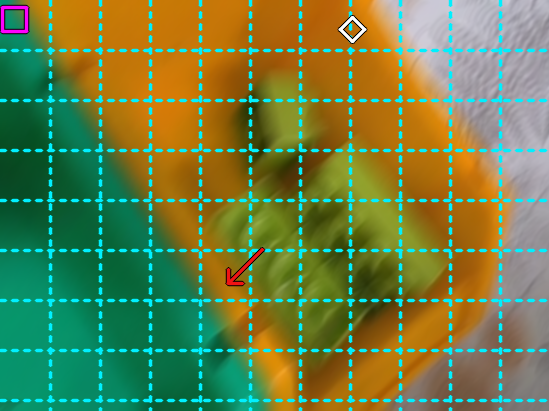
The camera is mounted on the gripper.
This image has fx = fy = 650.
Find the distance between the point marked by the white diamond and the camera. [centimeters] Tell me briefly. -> Measured from the camera, the point marked by the white diamond is 25.2 centimetres away.
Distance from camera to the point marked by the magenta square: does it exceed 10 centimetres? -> yes
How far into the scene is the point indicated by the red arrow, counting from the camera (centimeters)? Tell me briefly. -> The point indicated by the red arrow appears at a camera distance of 18.4 centimetres.
